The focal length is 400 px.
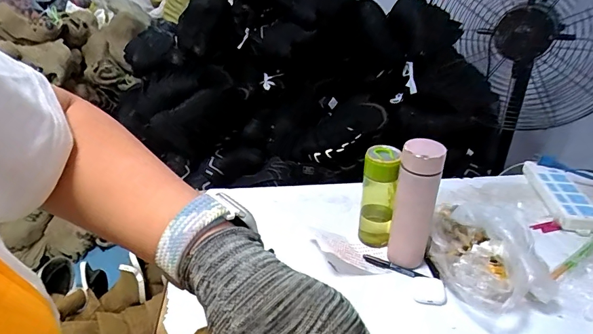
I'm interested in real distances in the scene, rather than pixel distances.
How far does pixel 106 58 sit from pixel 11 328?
220.0 cm

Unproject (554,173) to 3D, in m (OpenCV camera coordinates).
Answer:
(0.629, 0.016, 0.973)

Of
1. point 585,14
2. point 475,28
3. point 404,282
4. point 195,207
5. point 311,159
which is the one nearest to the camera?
point 195,207

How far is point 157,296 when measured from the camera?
1518 millimetres

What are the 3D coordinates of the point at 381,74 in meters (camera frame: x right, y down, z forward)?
(0.396, -0.430, 1.854)

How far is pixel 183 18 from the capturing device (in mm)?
1831

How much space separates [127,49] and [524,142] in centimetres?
184.6

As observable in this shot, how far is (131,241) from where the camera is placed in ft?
0.89

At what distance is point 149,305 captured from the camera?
1.49 meters

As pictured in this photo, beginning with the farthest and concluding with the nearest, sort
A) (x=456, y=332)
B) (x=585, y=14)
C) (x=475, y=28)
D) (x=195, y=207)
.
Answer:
(x=475, y=28)
(x=585, y=14)
(x=456, y=332)
(x=195, y=207)

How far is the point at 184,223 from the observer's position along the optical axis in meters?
0.25

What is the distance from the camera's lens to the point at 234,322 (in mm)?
208

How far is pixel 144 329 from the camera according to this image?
1.46 meters

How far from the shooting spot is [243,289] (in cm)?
21.7

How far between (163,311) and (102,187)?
42.9 cm

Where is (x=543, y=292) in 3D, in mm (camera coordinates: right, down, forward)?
(377, 191, 610)

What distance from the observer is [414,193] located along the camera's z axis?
643mm

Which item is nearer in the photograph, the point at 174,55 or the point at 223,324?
the point at 223,324

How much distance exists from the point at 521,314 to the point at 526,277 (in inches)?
2.78

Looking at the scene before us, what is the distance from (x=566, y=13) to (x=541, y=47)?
0.385ft

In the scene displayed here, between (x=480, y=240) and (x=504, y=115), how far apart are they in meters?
0.91

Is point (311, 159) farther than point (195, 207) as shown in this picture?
Yes

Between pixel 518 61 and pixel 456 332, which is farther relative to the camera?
pixel 518 61
